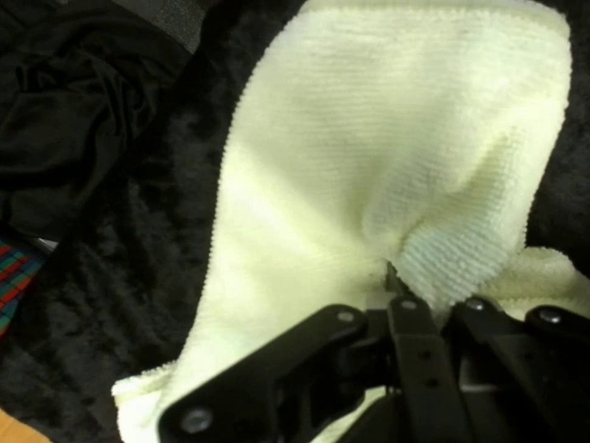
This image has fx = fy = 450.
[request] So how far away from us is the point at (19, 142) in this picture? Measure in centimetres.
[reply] 108.8 centimeters, roughly.
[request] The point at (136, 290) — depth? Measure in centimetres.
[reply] Roughly 19.0 centimeters from the viewpoint.
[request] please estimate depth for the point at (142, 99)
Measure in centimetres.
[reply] Its depth is about 103.7 centimeters.
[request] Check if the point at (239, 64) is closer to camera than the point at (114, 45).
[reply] yes
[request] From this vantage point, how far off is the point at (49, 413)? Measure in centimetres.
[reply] I'd say 21.5 centimeters.
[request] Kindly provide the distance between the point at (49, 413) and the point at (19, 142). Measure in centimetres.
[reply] I get 104.7 centimeters.
